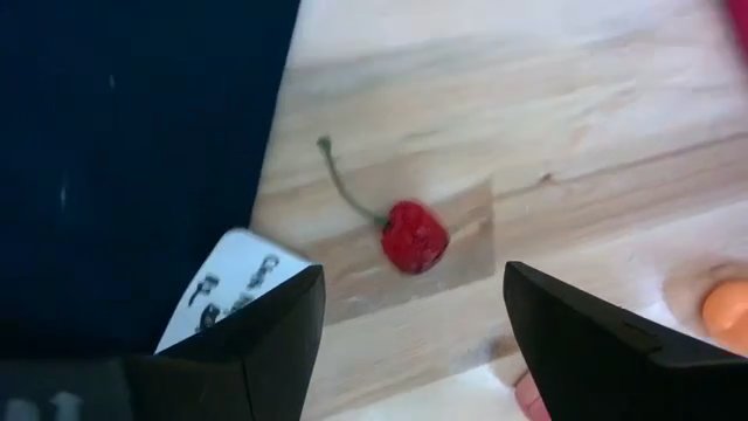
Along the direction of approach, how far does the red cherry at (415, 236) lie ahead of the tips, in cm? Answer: About 1.2 centimeters, forward only.
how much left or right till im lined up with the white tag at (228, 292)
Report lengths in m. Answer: Just about 0.056 meters to the left.
